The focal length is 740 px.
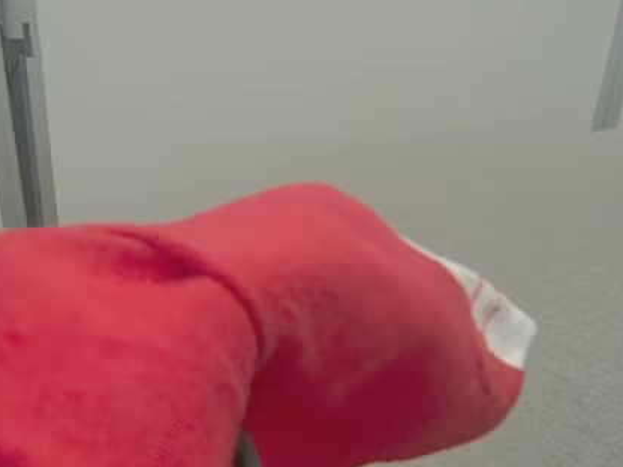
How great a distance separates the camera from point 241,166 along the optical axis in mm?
1016

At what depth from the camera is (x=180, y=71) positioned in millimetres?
905

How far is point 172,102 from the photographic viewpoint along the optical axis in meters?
0.914

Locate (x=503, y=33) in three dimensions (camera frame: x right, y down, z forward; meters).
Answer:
(0.290, -0.310, 1.266)

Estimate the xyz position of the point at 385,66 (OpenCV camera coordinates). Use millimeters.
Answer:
(98, -237, 1120)

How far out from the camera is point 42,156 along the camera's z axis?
32.31 inches

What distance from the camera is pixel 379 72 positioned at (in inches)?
44.09

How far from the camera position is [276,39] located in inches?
38.66

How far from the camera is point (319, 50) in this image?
3.379ft

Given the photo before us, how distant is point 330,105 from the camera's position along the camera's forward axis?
3.548ft

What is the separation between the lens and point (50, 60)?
0.794 m
